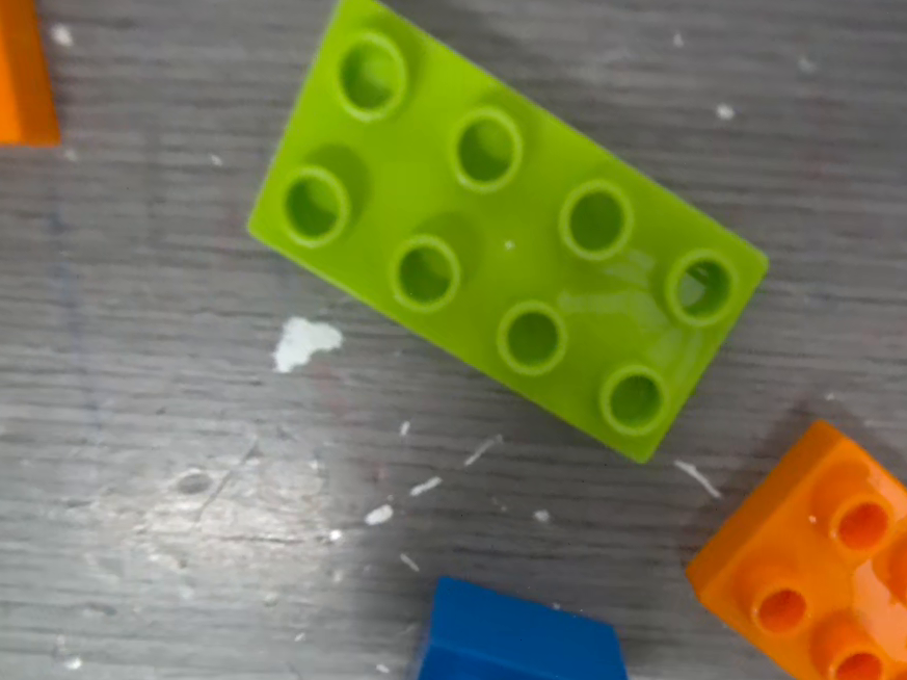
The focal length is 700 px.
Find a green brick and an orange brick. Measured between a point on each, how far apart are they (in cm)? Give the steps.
Green brick: at (436, 197), depth ~ 8.9 cm
Orange brick: at (837, 573), depth ~ 10.4 cm
Offset across the image ~ 7.5 cm
Depth offset = 10.4 - 8.9 = 1.5 cm
Distance = sqrt(offset across the image**2 + depth offset**2) = sqrt(7.5**2 + 1.5**2) = 7.6 cm
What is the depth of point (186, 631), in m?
0.119
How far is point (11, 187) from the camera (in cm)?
9.9
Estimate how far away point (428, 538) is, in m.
0.113
